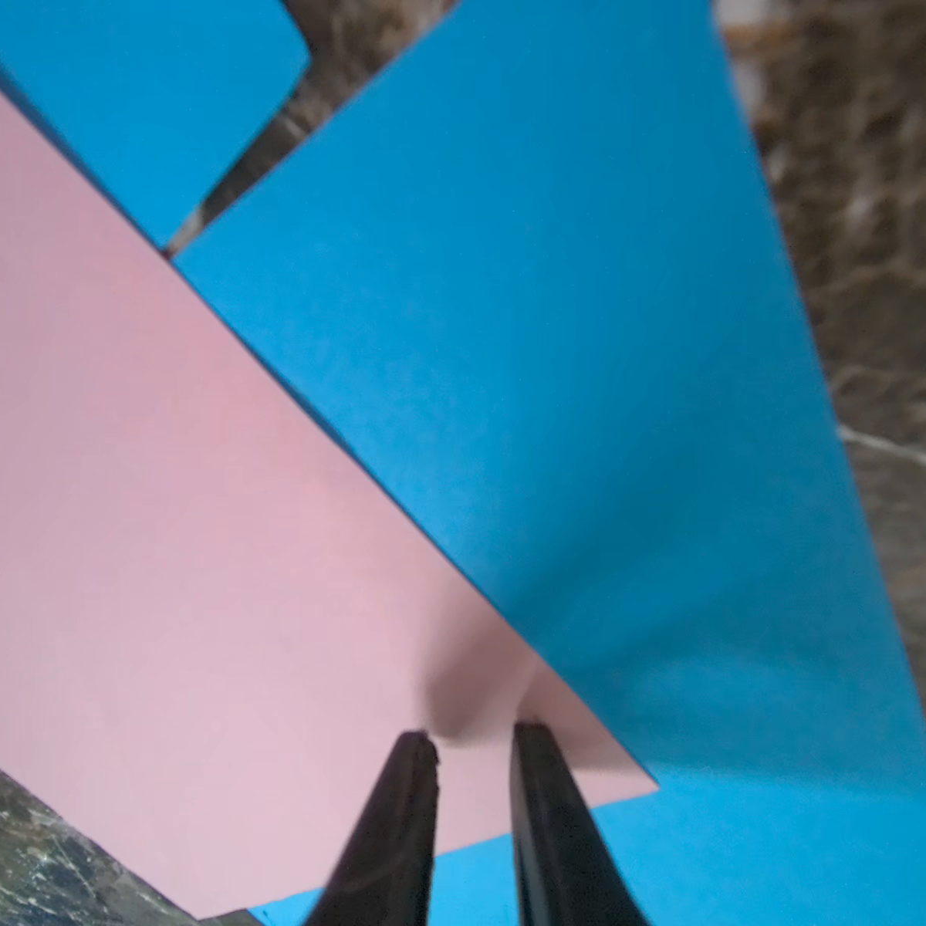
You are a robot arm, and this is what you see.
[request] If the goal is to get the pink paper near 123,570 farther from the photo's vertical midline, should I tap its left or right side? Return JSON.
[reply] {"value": "right"}
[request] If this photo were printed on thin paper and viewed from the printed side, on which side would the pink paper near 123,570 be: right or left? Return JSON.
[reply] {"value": "left"}
